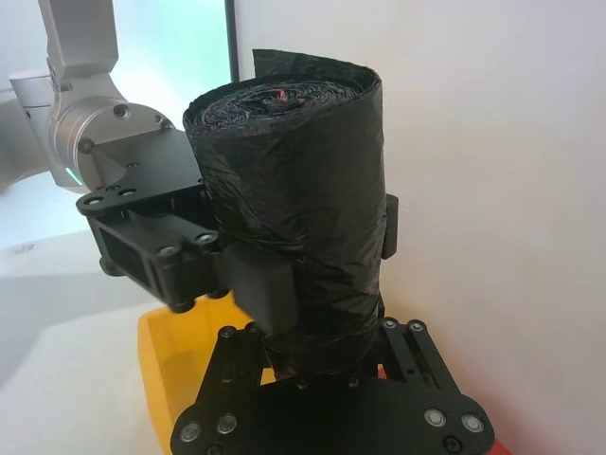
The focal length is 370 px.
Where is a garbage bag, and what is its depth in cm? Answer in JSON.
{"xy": [287, 141], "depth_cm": 7.7}
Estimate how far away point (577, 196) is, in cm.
23.8
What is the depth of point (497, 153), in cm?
28.9
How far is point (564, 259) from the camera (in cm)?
25.2
